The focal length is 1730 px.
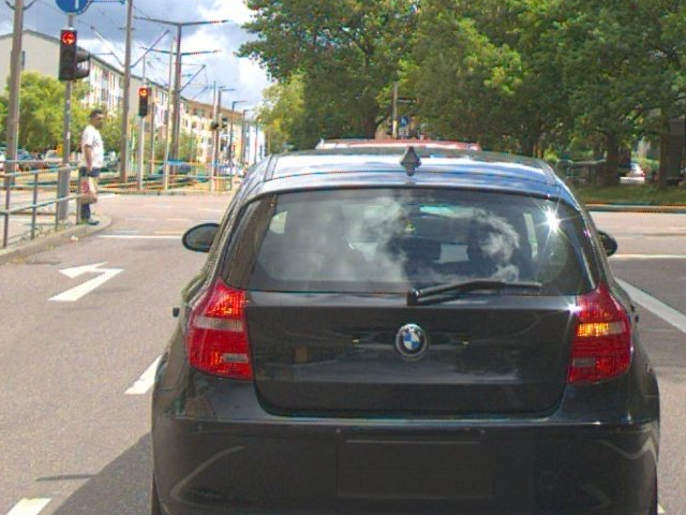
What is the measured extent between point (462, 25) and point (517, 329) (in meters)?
59.3

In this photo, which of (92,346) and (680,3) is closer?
(92,346)

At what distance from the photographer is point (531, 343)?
534 centimetres

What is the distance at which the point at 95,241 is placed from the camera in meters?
24.8

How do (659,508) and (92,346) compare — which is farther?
(92,346)

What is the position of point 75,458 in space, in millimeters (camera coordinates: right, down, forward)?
(-1229, 877, 8173)

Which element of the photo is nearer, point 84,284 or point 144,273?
point 84,284

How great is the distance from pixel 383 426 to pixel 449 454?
22 centimetres

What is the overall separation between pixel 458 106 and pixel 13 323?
200ft

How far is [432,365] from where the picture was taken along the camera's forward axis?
208 inches

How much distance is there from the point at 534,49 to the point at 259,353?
6115 cm

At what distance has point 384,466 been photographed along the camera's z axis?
527 cm

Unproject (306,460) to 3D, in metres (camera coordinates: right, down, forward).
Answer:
(-0.11, 0.58, 5.26)

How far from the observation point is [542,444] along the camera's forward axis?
5294 millimetres

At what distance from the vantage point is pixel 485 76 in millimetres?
64706

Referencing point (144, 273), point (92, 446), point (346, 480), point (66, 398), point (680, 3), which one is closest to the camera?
point (346, 480)

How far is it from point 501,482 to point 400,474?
309mm

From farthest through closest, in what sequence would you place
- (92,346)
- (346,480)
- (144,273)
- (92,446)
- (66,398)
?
(144,273) > (92,346) > (66,398) > (92,446) > (346,480)

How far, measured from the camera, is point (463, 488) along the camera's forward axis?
526cm

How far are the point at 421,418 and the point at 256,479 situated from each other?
525mm

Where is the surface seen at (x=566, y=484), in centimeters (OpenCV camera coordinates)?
(69, 66, 535)

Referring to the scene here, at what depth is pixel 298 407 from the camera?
5.39 meters

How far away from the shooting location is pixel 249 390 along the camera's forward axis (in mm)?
5435
